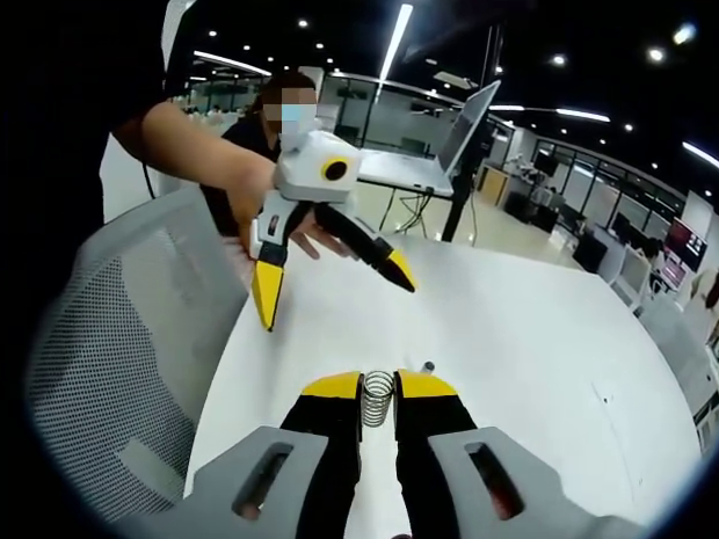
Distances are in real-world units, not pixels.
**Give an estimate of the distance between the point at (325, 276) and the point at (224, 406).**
25.7 cm

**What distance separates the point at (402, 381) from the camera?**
9.7 cm

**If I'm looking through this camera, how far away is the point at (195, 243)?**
24.6 cm

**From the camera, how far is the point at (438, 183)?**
44.3 cm

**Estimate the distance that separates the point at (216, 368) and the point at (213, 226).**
17.8 cm

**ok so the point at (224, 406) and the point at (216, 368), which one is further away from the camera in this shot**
The point at (216, 368)

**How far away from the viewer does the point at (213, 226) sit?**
27.7 cm

